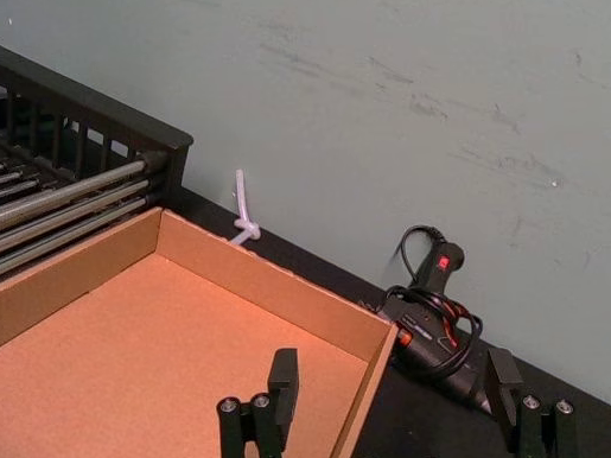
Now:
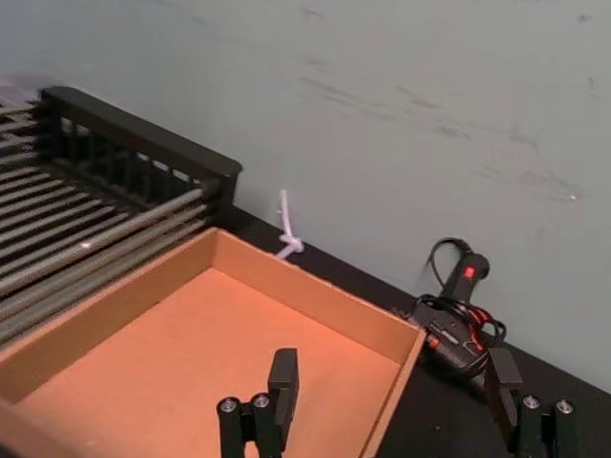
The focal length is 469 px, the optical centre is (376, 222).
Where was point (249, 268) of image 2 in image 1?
[199, 255]
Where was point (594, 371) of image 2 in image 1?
[568, 368]
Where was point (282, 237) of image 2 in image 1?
[238, 222]
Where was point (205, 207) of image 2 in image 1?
[148, 183]
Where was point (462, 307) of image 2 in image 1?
[436, 300]
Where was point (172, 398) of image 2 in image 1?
[101, 405]
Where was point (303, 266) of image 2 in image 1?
[260, 254]
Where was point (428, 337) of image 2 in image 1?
[400, 333]
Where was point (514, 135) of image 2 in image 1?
[495, 115]
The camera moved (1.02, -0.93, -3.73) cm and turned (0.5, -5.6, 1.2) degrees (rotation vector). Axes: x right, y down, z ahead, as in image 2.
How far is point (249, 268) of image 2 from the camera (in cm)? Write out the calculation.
Same point in image 1: (199, 255)
Lens distortion: small
Without the rotation = (199, 255) rotated by (-0.5, 5.6, -1.2) degrees = (250, 261)
Disparity in y = 261 - 268 = -7 px, too small to triangulate
Estimated depth ≈ 40.2 cm
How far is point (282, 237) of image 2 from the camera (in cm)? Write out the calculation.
Same point in image 1: (238, 222)
Lens distortion: small
Without the rotation = (238, 222) rotated by (-0.5, 5.6, -1.2) degrees = (287, 228)
Disparity in y = 228 - 237 = -9 px, too small to triangulate
Estimated depth ≈ 47.1 cm
